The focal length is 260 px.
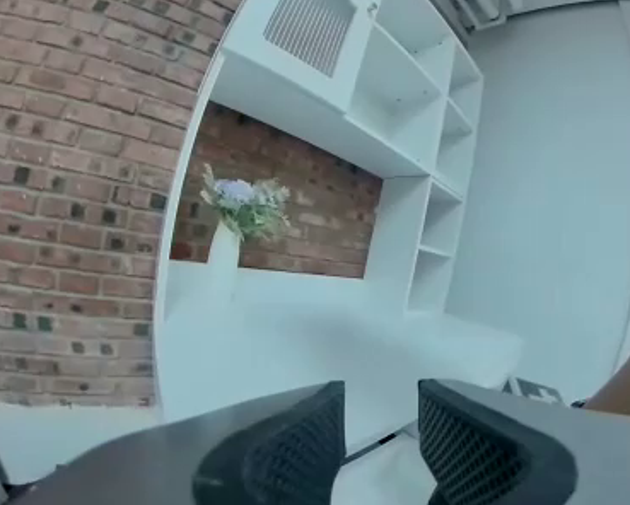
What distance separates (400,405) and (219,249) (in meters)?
0.523

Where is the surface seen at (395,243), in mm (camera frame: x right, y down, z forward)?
(291, -35, 912)

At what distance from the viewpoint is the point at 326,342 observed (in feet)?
1.759

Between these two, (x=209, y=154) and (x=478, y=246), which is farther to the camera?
(x=478, y=246)

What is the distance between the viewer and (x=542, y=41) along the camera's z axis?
2.991 ft

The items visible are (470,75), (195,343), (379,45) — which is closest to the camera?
(195,343)

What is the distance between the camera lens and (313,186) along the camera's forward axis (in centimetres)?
93.8

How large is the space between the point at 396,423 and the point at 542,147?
4.830 feet

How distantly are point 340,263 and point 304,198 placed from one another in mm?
306

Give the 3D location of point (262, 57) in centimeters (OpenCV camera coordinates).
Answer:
(-12.2, -38.0, 45.1)

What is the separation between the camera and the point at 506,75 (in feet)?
3.659

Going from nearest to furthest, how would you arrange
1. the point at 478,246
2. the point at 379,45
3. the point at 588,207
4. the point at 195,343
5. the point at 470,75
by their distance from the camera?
the point at 195,343
the point at 379,45
the point at 588,207
the point at 470,75
the point at 478,246

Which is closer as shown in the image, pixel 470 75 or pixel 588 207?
pixel 588 207

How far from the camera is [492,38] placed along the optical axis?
1188 mm

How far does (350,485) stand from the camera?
0.314 metres

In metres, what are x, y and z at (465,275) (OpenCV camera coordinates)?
(0.818, 0.129, 1.252)

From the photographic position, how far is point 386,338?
615mm

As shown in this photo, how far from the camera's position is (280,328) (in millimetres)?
575

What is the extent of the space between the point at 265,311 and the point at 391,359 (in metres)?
0.342

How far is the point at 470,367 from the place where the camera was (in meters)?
0.473

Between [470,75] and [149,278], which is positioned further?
[470,75]

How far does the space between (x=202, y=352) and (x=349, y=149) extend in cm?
69.6

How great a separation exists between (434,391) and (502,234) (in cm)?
137.0
